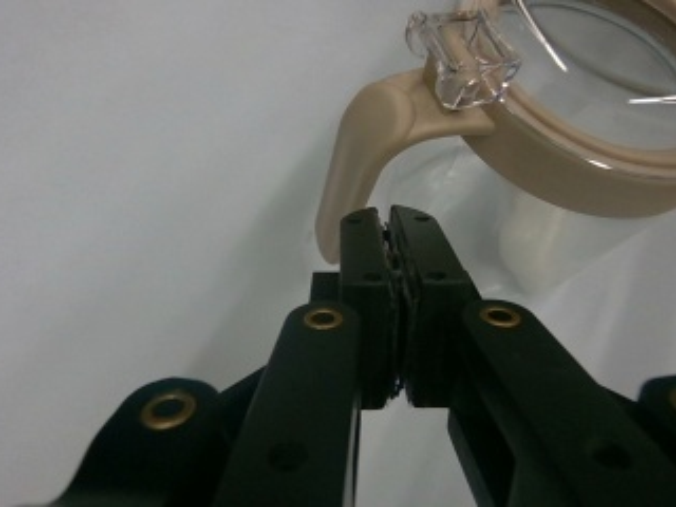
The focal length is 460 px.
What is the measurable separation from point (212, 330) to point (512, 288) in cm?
11.8

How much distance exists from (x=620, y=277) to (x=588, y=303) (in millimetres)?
22

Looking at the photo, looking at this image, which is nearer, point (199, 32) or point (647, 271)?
point (647, 271)

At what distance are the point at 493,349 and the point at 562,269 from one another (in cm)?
14.1

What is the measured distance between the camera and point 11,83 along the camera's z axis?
19.5cm

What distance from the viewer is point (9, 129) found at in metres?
0.185

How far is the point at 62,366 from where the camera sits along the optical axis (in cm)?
15.0

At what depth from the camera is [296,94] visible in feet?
0.699

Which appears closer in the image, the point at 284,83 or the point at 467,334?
the point at 467,334

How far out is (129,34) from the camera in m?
0.216

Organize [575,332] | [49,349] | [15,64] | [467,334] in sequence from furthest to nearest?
1. [15,64]
2. [575,332]
3. [49,349]
4. [467,334]

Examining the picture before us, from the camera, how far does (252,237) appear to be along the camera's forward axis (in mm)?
178

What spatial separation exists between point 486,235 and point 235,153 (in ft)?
0.368

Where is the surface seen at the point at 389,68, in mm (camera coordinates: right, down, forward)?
(26, -93, 229)

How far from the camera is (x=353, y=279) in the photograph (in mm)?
86

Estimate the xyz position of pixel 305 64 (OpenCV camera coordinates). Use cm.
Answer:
(-1.6, -9.2, 22.2)

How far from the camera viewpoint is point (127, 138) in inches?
7.51
